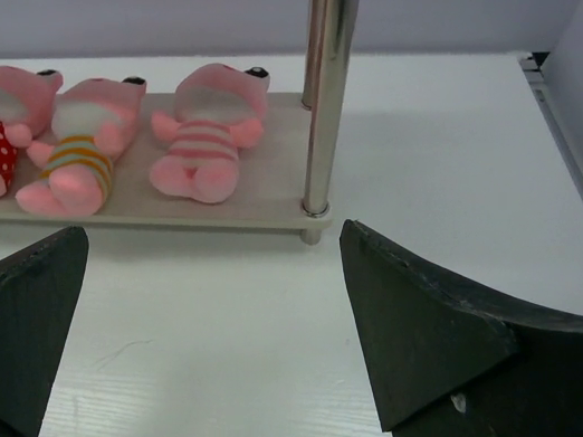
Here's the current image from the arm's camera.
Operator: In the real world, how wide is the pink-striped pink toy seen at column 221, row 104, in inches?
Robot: 4.9 inches
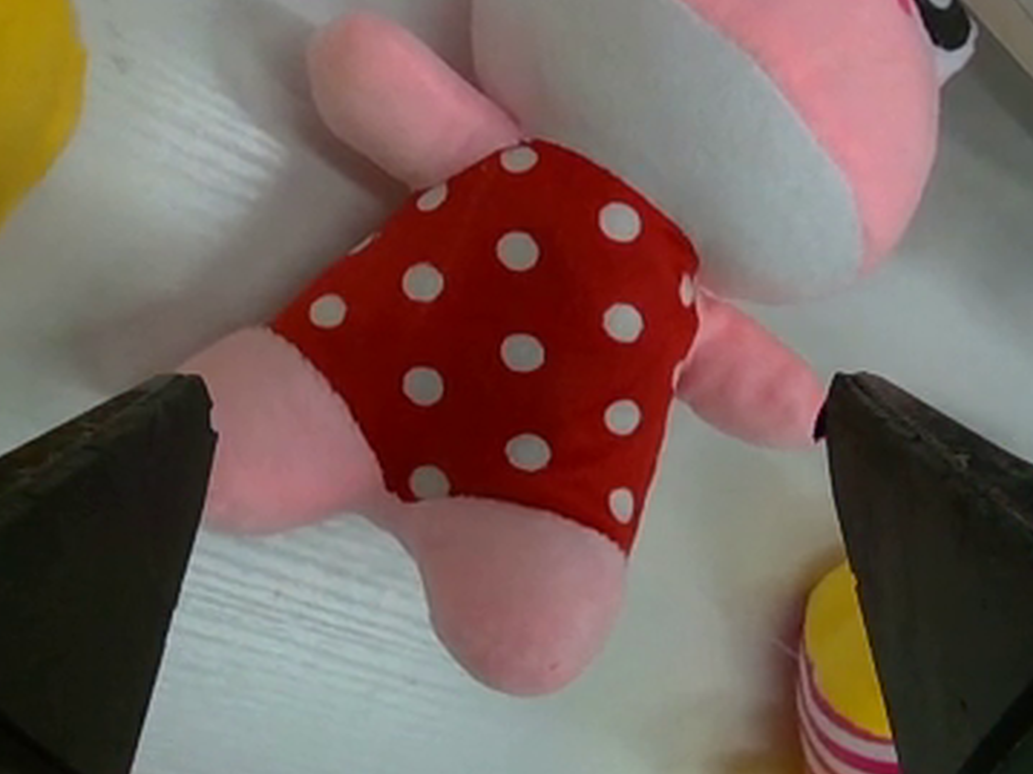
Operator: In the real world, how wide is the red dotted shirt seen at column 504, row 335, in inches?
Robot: 2.9 inches
